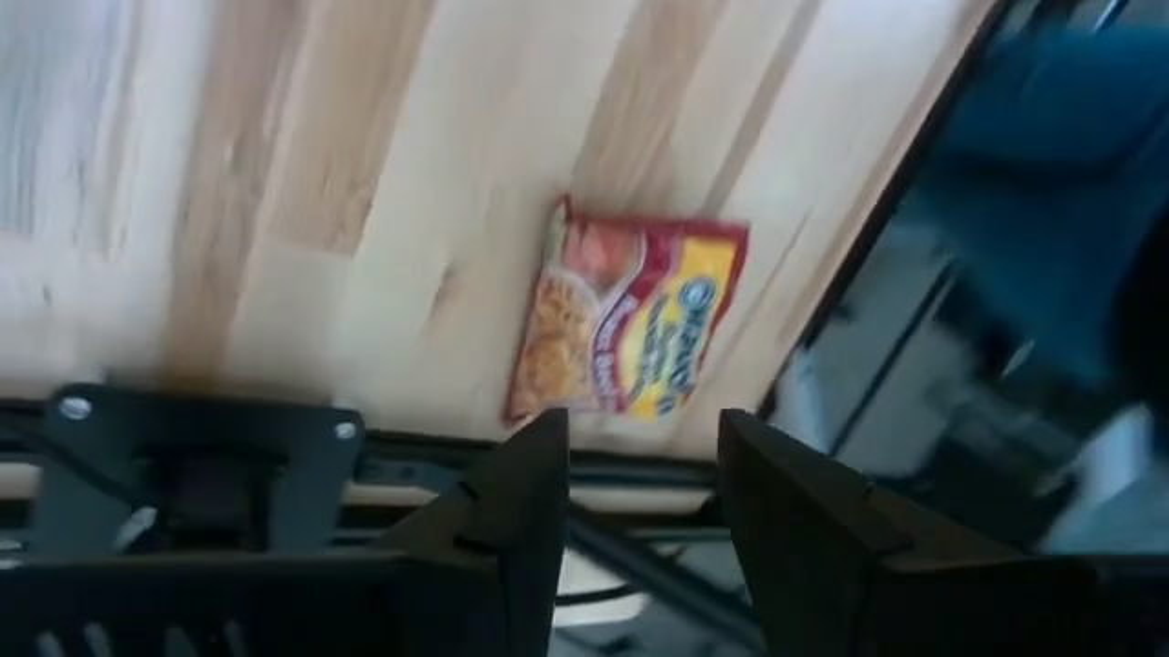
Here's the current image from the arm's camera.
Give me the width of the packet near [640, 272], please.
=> 0.101 metres
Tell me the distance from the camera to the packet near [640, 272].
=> 0.309 metres
